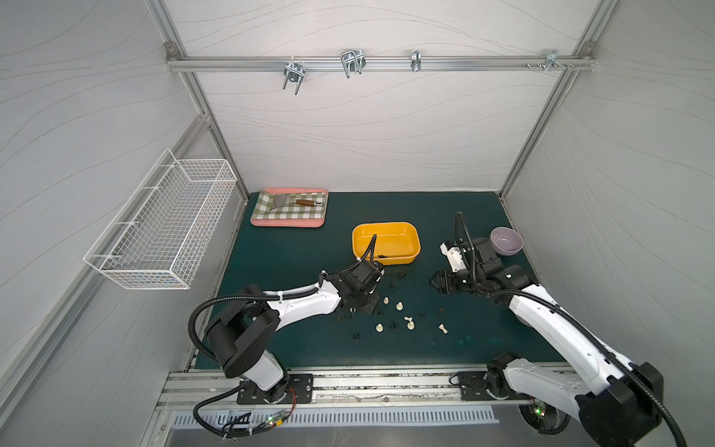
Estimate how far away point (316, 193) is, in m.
1.23
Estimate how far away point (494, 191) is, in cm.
127.2
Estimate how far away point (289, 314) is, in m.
0.49
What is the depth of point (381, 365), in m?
0.80
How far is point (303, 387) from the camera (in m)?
0.74
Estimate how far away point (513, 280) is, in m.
0.55
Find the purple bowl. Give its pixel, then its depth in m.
(504, 241), 1.049 m
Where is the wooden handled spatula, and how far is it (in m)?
(279, 199), 1.207 m
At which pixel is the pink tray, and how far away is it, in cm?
(274, 222), 112.9 cm
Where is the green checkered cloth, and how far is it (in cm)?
(289, 209), 117.3 cm
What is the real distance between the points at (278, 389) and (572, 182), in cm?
104.4
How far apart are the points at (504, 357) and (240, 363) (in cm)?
61.3
